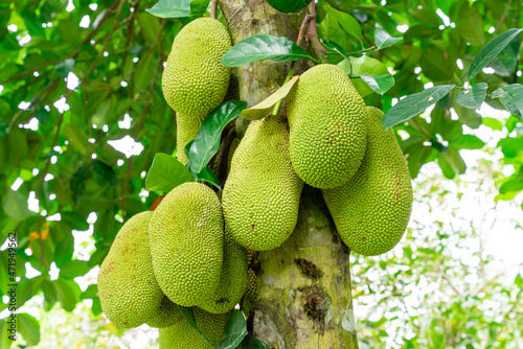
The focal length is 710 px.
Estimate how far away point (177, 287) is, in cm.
158.0
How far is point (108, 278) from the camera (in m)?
1.71
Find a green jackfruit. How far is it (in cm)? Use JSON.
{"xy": [373, 194], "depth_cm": 166.3}
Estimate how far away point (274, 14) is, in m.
1.86
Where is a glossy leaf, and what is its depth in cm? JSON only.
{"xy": [264, 50], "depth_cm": 168.5}
